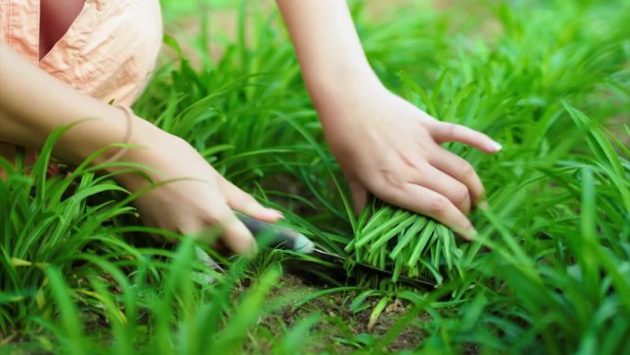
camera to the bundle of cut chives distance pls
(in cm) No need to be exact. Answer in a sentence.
I'd say 119 cm.
